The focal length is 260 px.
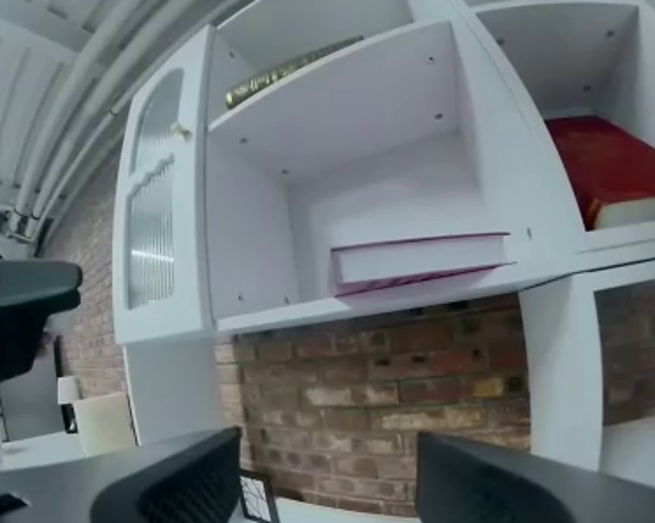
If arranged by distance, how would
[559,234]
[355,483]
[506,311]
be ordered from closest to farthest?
[559,234]
[506,311]
[355,483]

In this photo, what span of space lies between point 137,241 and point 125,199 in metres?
0.117

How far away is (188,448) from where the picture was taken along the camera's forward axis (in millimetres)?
60

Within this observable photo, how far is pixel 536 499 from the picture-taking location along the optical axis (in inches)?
1.32

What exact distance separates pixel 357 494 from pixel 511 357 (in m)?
0.468

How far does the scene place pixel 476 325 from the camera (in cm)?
45.9

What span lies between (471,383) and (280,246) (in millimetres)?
463

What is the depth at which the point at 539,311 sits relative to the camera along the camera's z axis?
27.4 cm

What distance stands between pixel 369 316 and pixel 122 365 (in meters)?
1.195

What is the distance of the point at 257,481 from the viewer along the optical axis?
49.8 centimetres

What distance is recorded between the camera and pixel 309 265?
0.555 meters

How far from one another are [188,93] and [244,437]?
838 mm

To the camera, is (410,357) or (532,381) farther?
(410,357)

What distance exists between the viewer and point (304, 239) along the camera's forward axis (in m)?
0.570

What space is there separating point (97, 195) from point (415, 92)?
190.3 centimetres

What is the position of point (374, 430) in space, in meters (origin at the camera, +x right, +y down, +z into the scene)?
(0.105, 0.363, 0.498)

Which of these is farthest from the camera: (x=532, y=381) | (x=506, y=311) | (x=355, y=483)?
(x=355, y=483)

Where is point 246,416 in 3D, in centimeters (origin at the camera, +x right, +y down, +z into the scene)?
(-22.9, 42.9, 64.6)

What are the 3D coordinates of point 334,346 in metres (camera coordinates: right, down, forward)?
(0.016, 0.189, 0.572)

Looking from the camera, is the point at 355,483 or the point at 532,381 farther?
the point at 355,483

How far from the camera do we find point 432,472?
0.071 m

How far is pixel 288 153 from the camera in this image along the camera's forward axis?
49.8 centimetres

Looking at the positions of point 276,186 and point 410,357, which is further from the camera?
point 276,186
